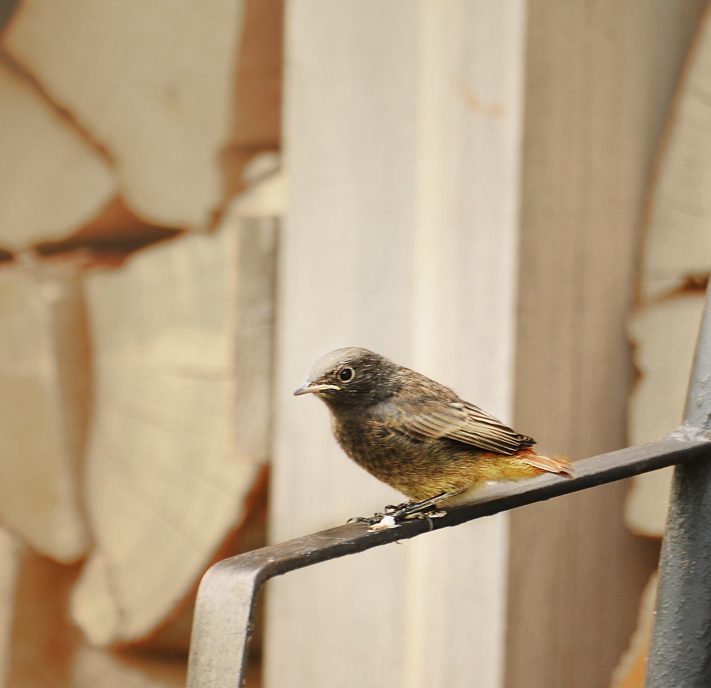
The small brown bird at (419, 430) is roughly 53 mm across.
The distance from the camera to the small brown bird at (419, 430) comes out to 472 mm.
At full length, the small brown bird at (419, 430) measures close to 107 mm.
